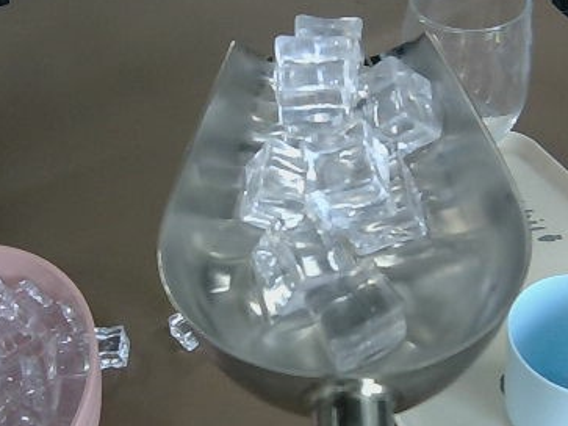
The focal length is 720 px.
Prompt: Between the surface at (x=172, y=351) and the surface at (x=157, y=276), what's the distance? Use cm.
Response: Approximately 6.9 cm.

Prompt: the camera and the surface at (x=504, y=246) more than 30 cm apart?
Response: No

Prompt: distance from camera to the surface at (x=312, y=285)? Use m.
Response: About 0.170 m from the camera.

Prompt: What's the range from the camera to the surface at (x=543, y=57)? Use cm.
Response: 66.7 cm.

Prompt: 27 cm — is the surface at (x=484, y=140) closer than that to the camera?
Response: Yes

